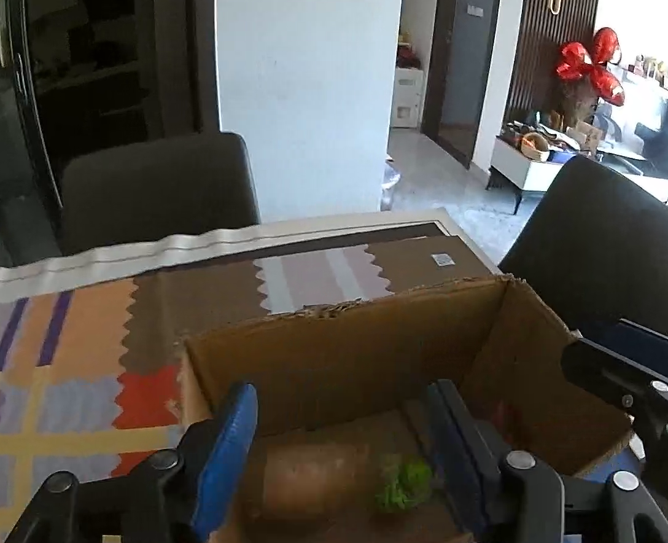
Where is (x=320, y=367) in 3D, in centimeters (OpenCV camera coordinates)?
(-0.9, 6.5, 25.0)

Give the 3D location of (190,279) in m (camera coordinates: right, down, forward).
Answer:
(-0.190, 0.010, 0.475)

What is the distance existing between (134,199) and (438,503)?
64.2cm

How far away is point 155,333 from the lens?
0.396 meters

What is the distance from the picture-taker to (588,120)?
2.108 meters

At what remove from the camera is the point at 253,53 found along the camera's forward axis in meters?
1.038

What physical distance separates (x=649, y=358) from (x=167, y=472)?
0.622 ft

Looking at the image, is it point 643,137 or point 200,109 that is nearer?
point 200,109

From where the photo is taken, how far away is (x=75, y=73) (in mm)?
2411

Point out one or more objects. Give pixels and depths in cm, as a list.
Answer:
- box (346, 332): 23.5 cm

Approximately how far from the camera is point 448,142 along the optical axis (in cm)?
317.2

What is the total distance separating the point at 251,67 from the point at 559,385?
1.197 metres

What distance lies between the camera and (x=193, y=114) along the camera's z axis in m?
1.202

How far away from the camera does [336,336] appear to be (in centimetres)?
23.5

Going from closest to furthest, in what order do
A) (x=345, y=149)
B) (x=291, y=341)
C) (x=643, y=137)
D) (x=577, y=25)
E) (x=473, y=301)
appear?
(x=291, y=341) < (x=473, y=301) < (x=345, y=149) < (x=577, y=25) < (x=643, y=137)

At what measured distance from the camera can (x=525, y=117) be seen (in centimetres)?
217.4

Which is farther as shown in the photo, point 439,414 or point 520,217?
point 520,217

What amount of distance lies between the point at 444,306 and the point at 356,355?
68 mm
